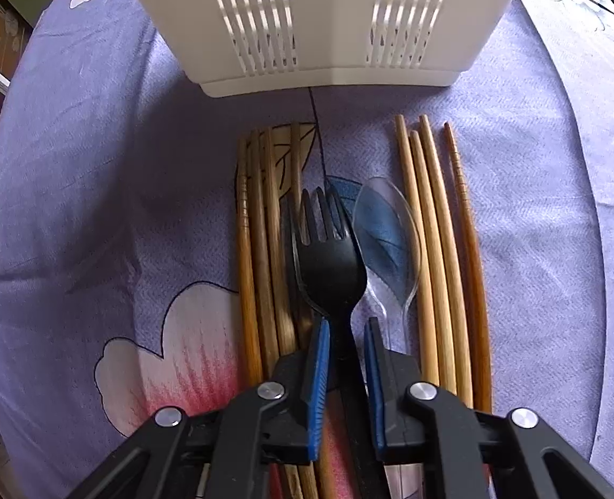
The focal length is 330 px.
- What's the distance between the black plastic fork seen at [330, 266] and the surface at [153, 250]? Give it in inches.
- I'd say 3.2in.
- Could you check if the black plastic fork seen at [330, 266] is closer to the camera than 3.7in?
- No.
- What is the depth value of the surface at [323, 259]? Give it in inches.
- Approximately 5.2in.
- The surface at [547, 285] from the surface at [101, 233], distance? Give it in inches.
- ~8.7in
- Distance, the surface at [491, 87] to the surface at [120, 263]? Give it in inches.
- Around 8.3in.
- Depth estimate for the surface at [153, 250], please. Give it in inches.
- 5.6in, roughly.
